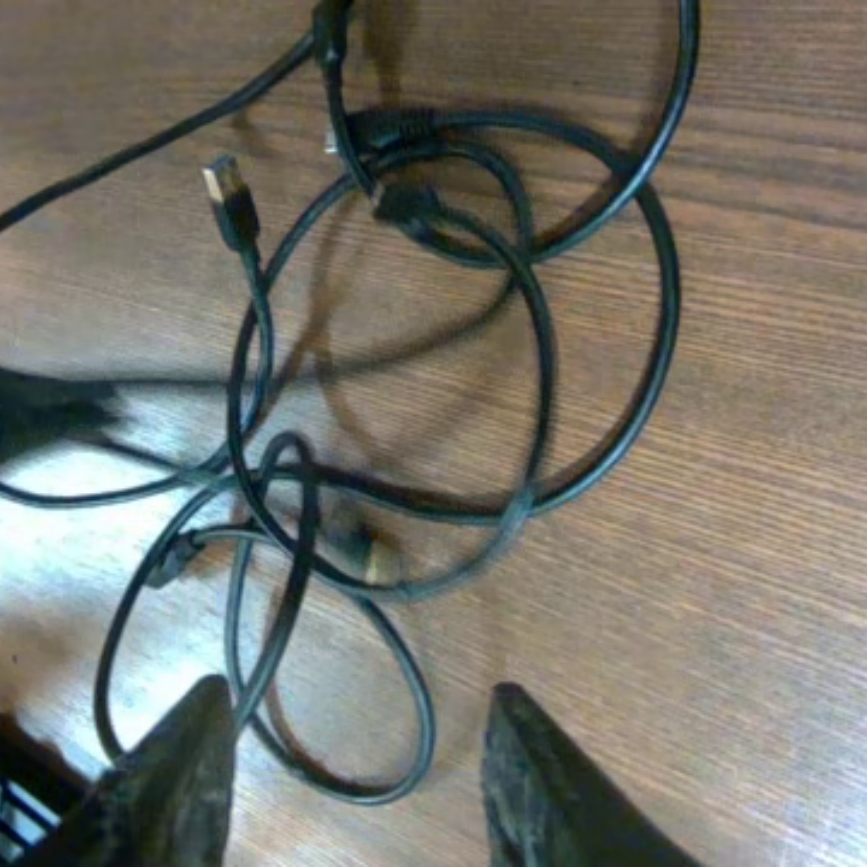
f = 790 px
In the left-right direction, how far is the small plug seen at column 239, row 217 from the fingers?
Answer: The horizontal offset in the image from the tool tip to the small plug seen at column 239, row 217 is 4.9cm left.
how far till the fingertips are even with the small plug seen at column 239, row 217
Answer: The axial distance from the jaws to the small plug seen at column 239, row 217 is 23.2cm.
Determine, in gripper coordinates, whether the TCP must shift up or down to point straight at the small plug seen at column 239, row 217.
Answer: In the tool frame, the vertical direction toward the small plug seen at column 239, row 217 is up.
